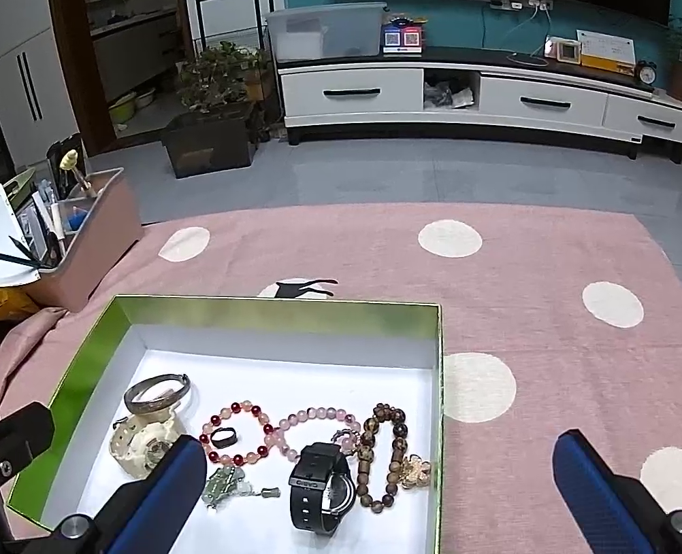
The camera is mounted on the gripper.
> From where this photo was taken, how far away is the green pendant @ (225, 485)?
25.6cm
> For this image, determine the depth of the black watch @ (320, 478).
20.4cm
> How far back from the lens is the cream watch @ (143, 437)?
25.6cm
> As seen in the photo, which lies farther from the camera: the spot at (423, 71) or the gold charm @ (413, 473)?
The spot at (423, 71)
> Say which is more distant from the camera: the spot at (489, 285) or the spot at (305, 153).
The spot at (305, 153)
